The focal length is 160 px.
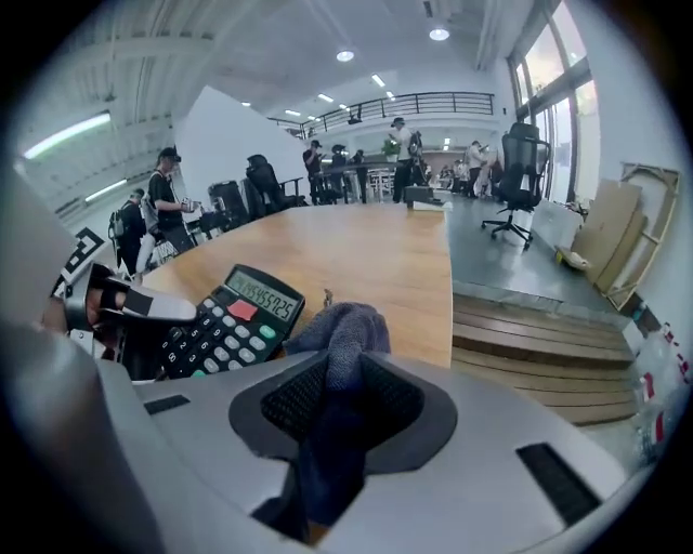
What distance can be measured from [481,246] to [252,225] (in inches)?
72.92

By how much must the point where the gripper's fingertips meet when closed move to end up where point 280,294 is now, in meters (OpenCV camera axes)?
(-0.063, -0.030, 0.059)

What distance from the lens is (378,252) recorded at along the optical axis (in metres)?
0.322

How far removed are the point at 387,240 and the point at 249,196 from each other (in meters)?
3.816

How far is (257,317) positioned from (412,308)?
171mm

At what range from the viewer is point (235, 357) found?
11.4 centimetres

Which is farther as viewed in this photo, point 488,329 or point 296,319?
point 488,329

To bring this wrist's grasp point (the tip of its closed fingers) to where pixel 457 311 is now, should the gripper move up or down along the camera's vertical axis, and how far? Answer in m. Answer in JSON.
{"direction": "down", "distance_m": 0.162}

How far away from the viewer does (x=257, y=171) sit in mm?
1676

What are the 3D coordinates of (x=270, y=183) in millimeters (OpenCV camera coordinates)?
(-970, -1140, 1807)

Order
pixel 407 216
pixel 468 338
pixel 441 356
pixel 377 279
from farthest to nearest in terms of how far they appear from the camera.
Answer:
1. pixel 468 338
2. pixel 407 216
3. pixel 377 279
4. pixel 441 356

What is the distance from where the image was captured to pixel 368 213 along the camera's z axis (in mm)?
649

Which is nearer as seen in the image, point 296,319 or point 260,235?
point 296,319

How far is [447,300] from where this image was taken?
0.609ft

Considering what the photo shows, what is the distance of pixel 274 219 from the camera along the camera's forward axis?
830 mm

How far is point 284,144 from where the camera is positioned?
3570 mm

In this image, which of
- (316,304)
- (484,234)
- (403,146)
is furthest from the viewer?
(403,146)

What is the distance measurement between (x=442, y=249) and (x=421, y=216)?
28.3cm

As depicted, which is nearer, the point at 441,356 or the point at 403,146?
the point at 441,356

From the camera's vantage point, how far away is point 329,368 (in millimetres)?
95

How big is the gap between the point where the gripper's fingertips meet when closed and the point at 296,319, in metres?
0.069

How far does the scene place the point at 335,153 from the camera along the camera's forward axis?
221.0 cm

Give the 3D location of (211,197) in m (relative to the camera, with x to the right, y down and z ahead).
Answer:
(-2.544, -1.430, 2.391)

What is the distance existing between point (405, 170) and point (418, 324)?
313.6 cm

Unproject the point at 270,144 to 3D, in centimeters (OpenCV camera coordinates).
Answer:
(-190.0, -320.3, 320.8)

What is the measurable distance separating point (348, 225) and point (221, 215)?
5.382 ft

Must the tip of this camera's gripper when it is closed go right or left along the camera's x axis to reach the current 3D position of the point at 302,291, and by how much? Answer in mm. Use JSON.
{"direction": "left", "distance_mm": 58}
